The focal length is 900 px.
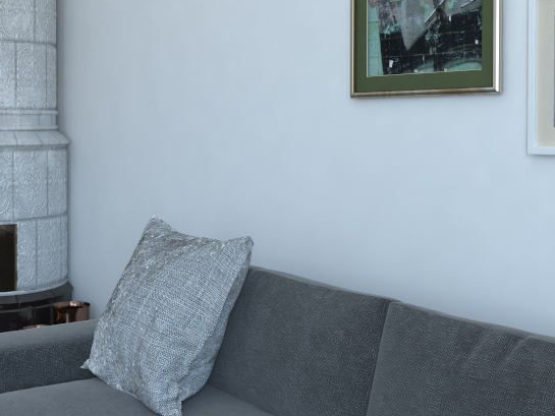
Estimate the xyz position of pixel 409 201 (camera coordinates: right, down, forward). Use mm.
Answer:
(376, -19, 2575)

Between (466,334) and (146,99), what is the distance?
7.13 ft

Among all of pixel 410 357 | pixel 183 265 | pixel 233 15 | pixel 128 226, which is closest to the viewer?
pixel 410 357

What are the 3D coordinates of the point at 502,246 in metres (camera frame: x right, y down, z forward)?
(0.57, 0.10, 2.32)

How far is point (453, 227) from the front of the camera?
2.45 metres

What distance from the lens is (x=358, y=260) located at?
276 cm

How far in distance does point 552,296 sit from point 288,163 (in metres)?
1.07

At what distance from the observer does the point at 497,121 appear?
7.57 ft

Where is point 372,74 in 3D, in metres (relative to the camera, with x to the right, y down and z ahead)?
(0.28, -0.40, 2.66)

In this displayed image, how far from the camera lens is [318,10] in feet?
9.32

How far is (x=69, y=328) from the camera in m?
2.84

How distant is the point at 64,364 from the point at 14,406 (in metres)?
0.34

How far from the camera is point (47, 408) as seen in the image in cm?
239

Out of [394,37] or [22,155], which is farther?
[22,155]

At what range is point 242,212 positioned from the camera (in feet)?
10.6

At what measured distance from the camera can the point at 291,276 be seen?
8.25ft

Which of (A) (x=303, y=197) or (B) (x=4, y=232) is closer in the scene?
(A) (x=303, y=197)

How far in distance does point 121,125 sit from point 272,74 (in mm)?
1135

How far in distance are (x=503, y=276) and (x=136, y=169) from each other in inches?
77.5

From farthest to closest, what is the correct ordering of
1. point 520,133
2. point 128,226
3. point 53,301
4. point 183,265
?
point 53,301 → point 128,226 → point 183,265 → point 520,133

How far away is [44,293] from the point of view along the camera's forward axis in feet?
13.8

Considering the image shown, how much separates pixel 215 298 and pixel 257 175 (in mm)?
811

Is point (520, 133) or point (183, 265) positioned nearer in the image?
point (520, 133)
